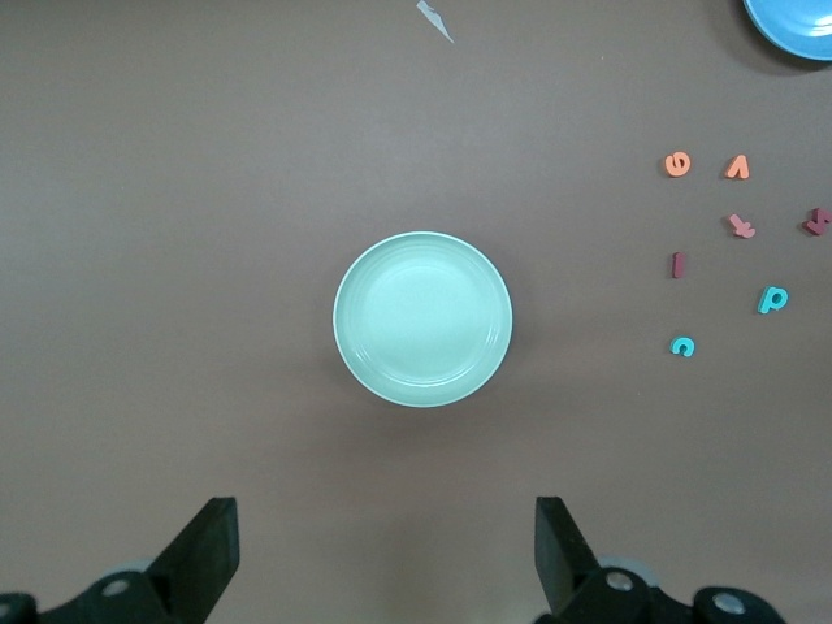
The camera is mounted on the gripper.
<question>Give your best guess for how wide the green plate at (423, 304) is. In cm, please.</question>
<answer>The estimated width of the green plate at (423, 304) is 19.7 cm.</answer>
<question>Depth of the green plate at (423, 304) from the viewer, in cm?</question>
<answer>Seen from the camera, the green plate at (423, 304) lies at a depth of 57.2 cm.</answer>
